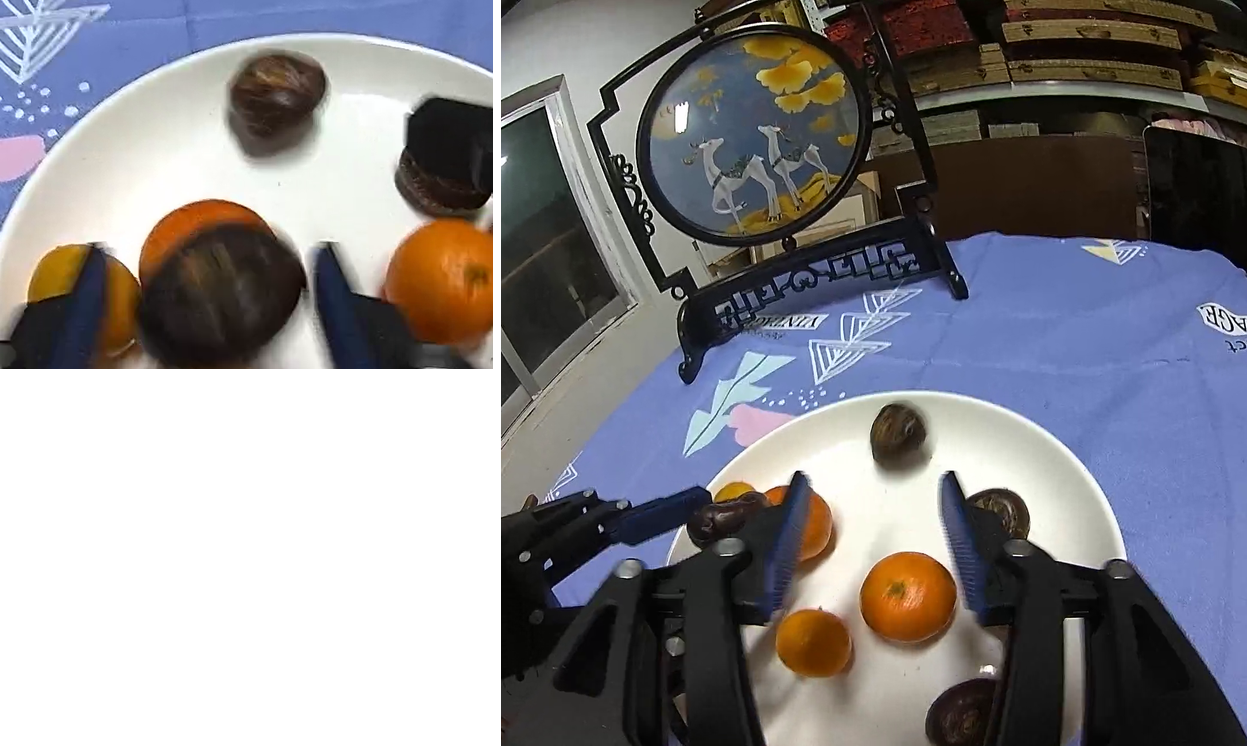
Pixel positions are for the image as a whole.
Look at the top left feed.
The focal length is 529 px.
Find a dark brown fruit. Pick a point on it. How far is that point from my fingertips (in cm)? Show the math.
Where the fingertips would meet: at (208, 264), depth ≈ 13.1 cm
Dark brown fruit: at (217, 297), depth ≈ 10.3 cm
Ahead = object depth − fingertip depth = 10.3 − 13.1 = -2.8 cm
Right of the fingertips ≈ 0.2 cm
Down from the fingertips ≈ 0.0 cm
Total distance = √(ahead² + right² + down²) = √((-2.8)² + 0.2² + 0.0²) = 2.8 cm
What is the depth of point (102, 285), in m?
0.107
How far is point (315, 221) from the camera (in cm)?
20.5
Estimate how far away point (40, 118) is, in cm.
25.9
